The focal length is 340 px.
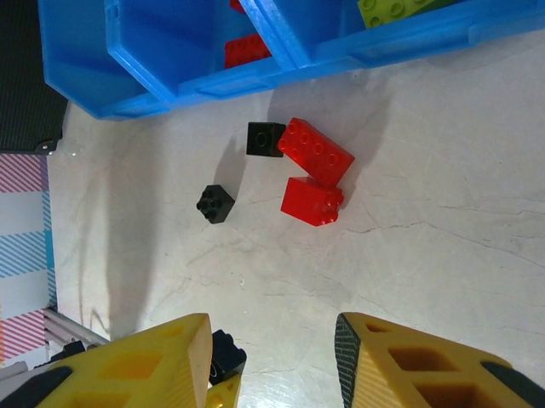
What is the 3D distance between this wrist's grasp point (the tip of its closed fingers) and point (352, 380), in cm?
2.4

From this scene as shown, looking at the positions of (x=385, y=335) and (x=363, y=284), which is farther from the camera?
(x=363, y=284)

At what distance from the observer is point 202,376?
8.4 cm

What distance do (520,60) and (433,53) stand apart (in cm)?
5.5

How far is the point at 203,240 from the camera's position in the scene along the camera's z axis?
409 millimetres

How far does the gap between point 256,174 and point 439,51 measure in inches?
7.70

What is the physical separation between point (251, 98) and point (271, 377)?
30.1 cm

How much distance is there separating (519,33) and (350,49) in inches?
4.22

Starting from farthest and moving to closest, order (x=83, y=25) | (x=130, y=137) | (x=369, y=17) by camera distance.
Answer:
1. (x=130, y=137)
2. (x=83, y=25)
3. (x=369, y=17)

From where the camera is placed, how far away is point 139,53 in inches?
11.81

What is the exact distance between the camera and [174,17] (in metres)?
0.328

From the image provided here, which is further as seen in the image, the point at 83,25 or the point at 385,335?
the point at 83,25

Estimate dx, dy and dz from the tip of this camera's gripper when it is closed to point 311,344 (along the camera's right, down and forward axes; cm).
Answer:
(4.1, 10.3, 23.6)

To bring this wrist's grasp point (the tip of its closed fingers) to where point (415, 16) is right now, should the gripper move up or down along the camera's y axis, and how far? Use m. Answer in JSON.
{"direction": "up", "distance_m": 0.149}

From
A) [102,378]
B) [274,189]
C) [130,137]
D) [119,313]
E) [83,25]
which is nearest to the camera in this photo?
[102,378]

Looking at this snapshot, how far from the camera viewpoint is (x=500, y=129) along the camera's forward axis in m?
0.224

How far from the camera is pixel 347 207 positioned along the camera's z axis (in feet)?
0.965

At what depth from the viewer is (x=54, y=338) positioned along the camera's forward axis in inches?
28.17

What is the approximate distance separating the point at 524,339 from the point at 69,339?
29.34 inches

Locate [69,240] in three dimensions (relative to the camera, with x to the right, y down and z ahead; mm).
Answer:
(-381, 69, 635)

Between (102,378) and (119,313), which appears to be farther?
(119,313)

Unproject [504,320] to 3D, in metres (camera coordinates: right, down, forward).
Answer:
(0.165, 0.081, 0.232)

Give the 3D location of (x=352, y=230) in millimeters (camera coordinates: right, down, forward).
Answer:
(74, 22, 293)

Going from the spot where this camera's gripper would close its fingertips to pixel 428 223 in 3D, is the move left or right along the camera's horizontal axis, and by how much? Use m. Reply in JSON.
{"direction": "right", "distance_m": 0.122}

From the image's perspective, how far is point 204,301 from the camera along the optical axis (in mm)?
417

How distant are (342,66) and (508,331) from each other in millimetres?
223

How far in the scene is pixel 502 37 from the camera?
219mm
